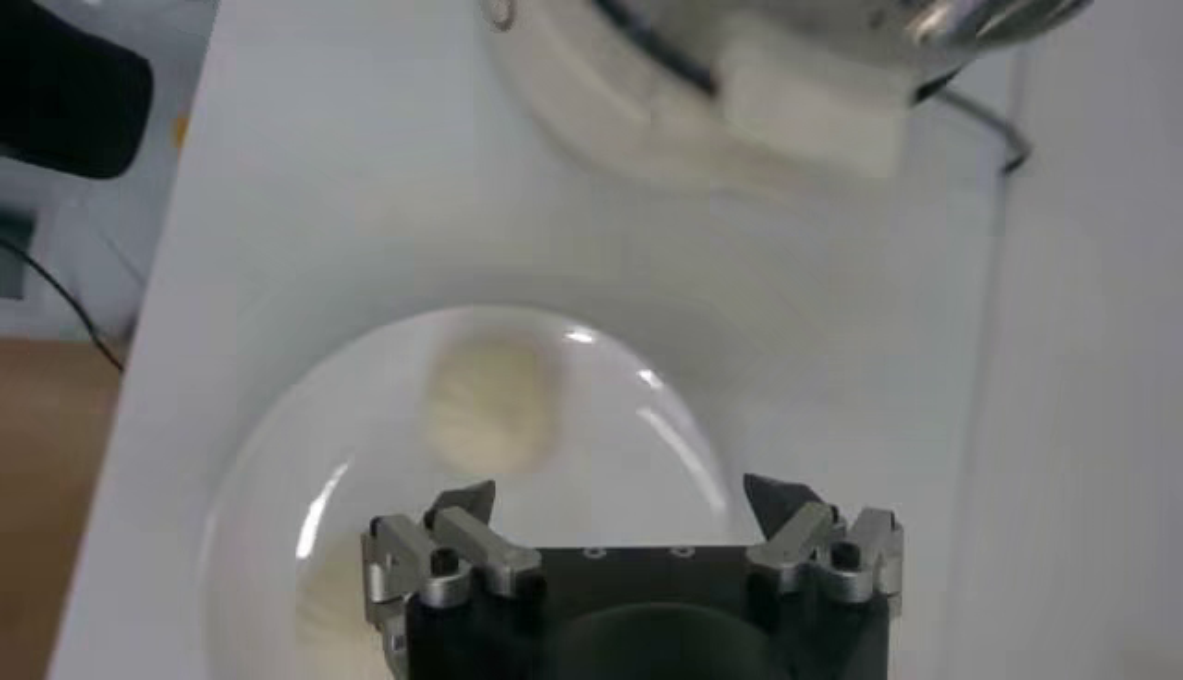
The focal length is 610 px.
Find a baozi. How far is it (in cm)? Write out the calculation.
Location: (490, 396)
Edge pixels: (425, 401), (558, 410)
Size in pixels = sqrt((558 - 425)**2 + (410 - 401)**2) = 133 px
Physical size ~ 8.3 cm
Depth = focal length * physical size / size in pixels = 610 * 8.3 / 133 = 38.1 cm
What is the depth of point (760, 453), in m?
0.442
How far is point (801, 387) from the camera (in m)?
0.454
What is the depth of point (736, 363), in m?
0.439
